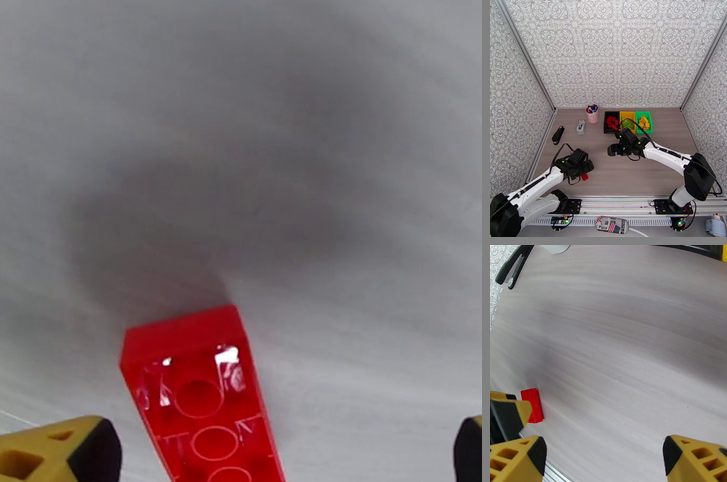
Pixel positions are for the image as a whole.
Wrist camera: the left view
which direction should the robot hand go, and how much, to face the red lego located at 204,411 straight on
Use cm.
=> 1.8 left, 0.1 up
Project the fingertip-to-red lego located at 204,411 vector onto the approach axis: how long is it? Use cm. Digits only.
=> 1.2
